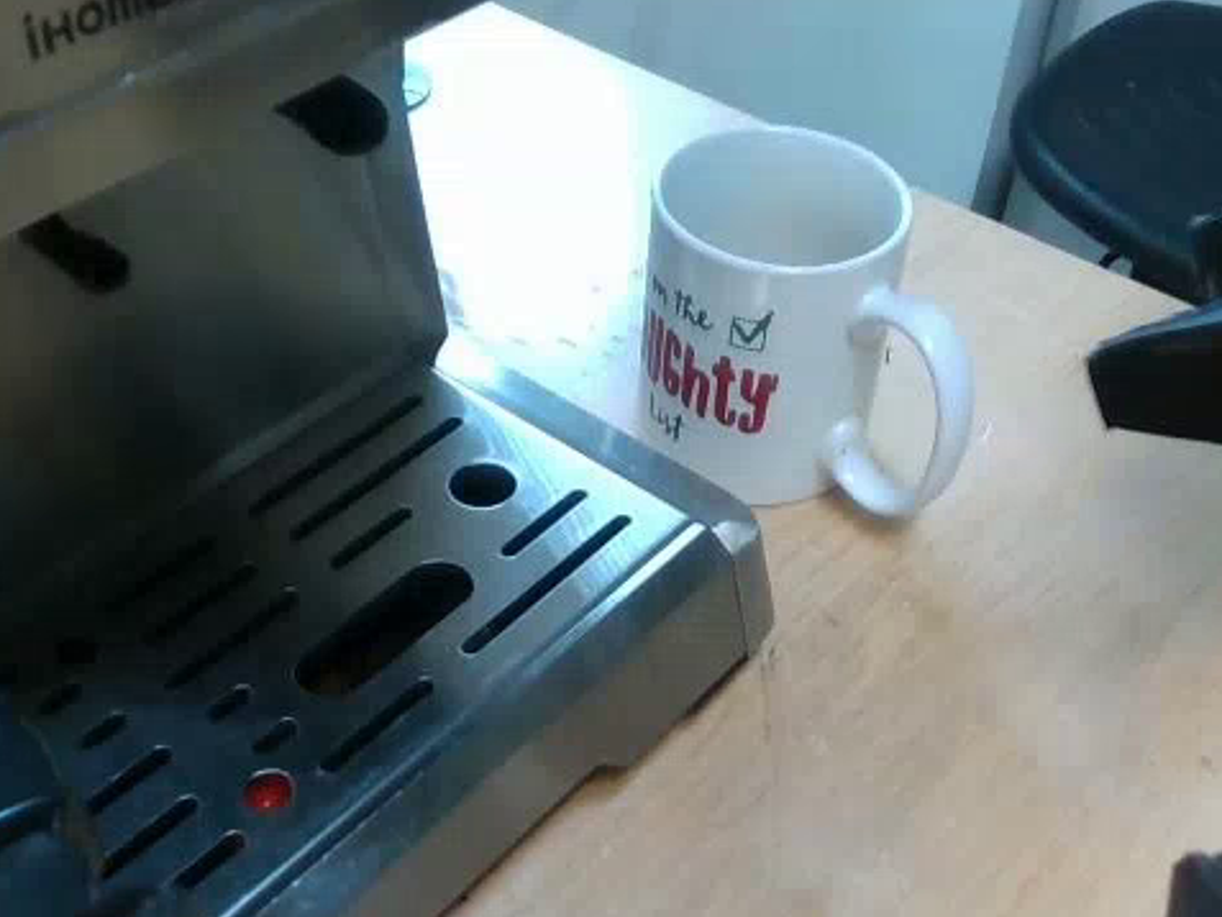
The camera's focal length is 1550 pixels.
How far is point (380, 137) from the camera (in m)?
0.325
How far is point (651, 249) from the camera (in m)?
0.476
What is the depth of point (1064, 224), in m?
1.165
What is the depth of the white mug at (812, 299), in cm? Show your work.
Physical size ≈ 11.6 cm
Opposite edges: (799, 497), (823, 134)
Apparent size = √((823 - 799)² + (497 - 134)²) = 364 px
Distance = focal length · physical size / apparent size = 1550 · 11.6 / 364 = 49.4 cm
